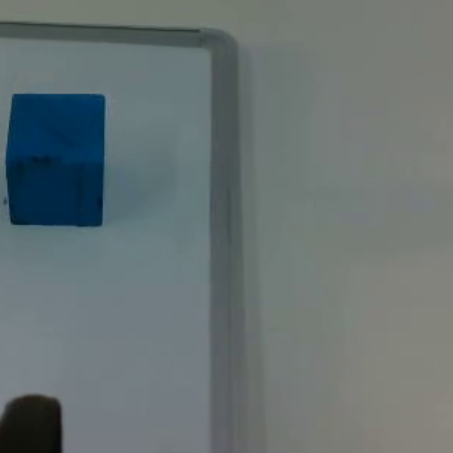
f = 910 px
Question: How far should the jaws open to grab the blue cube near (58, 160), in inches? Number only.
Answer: 1.9

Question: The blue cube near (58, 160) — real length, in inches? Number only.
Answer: 2.6

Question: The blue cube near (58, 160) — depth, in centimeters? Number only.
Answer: 43.8

